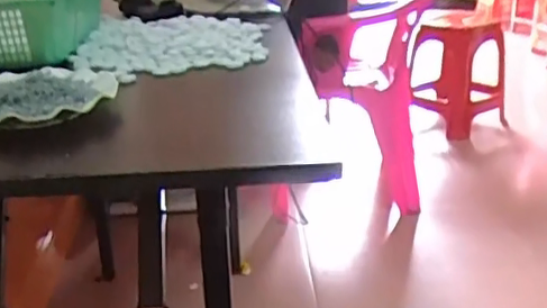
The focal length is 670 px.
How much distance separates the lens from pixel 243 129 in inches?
47.42

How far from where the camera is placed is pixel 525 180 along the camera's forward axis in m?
2.671

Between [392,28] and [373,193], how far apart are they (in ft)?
1.871

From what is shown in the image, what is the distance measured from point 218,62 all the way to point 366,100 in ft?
4.258

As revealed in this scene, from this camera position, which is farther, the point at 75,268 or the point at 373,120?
the point at 373,120

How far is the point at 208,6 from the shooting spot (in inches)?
59.18

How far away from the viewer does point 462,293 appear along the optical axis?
1.931m

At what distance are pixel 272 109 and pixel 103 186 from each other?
645 mm

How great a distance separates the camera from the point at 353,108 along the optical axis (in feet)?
6.890

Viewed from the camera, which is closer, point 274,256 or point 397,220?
point 274,256

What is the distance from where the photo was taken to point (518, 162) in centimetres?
274.3

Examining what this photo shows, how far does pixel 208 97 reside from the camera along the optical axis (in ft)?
3.205

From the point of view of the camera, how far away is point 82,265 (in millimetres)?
1786

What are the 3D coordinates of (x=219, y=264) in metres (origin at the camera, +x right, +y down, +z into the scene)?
(-0.057, 0.117, 0.710)

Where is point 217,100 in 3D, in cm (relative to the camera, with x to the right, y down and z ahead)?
(-8.4, -8.0, 100.3)

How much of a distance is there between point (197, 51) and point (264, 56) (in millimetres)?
96

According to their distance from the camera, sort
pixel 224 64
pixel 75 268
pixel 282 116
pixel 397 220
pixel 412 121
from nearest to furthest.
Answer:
pixel 224 64 < pixel 282 116 < pixel 75 268 < pixel 397 220 < pixel 412 121

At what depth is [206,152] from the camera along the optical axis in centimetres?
115.8

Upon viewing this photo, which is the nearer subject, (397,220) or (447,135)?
(397,220)

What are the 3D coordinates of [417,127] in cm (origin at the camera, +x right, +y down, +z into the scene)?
(55.1, -10.1, 264.7)

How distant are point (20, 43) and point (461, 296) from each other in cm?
144.5

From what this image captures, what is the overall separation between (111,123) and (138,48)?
31.8cm

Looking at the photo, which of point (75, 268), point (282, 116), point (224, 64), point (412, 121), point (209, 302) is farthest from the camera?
point (412, 121)
